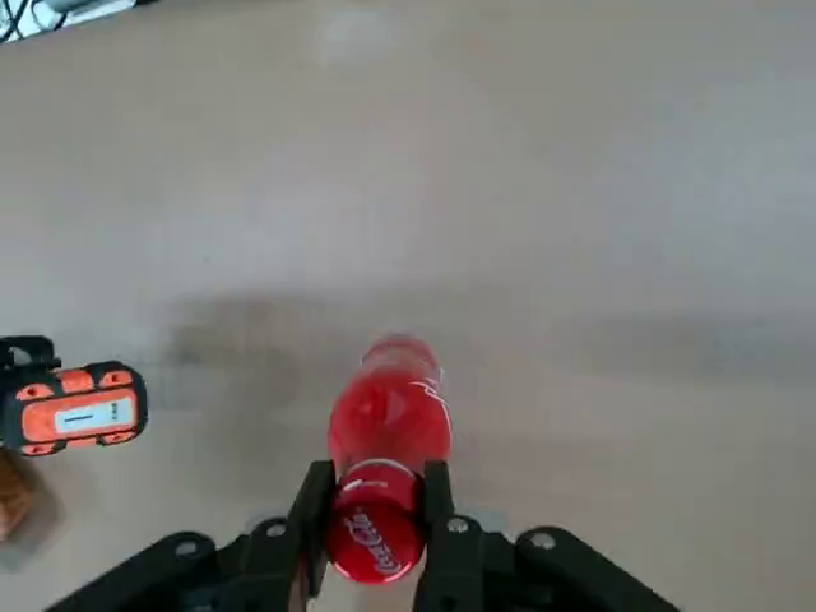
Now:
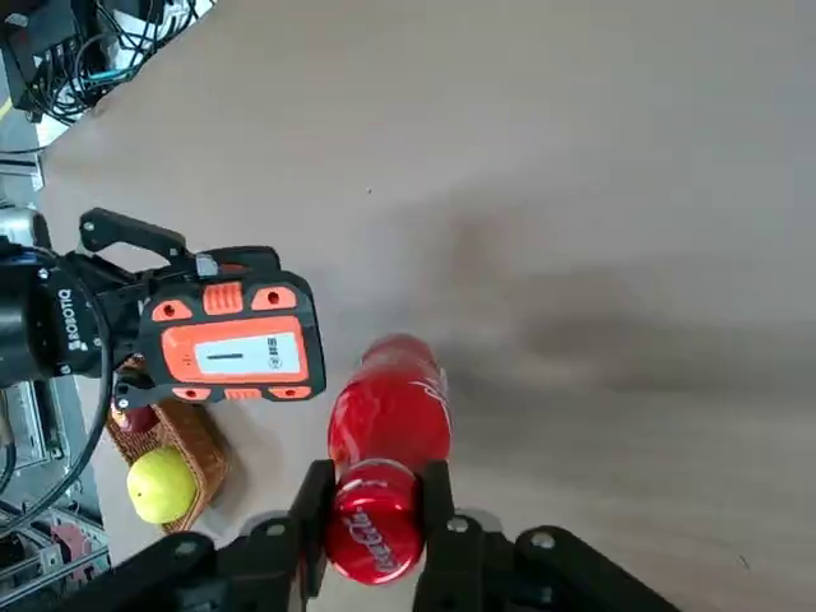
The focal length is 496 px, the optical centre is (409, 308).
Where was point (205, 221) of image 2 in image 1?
[20, 249]
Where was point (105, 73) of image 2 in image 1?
out of view
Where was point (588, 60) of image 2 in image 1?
[391, 197]
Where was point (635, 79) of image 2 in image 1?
[422, 220]
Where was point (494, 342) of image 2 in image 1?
[309, 399]
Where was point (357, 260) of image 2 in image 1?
[191, 316]
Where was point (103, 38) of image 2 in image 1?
out of view
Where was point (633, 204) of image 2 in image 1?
[415, 309]
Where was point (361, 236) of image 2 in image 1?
[196, 295]
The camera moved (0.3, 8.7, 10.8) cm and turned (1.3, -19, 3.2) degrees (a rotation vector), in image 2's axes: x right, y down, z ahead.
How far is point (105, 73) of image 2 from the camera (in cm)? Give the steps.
Match in image 1: out of view, so can't triangulate
Depth ~ 81.2 cm
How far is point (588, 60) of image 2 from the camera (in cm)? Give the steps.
Match in image 1: (391, 197)
Lens distortion: small
Without the rotation = (391, 197) rotated by (-1.3, 19, -3.2) degrees = (553, 201)
Shift in y = 201 - 60 = 141 px
Pixels from centre = 201 - 308 = -107 px
Depth = (focal length * move down - pixels from centre * move ahead) / shift = (496 * 8.7 - (-107) * 10.8) / 141 = (4315.2 - (-1155.6)) / 141 = 5470.8 / 141 = 38.8 cm
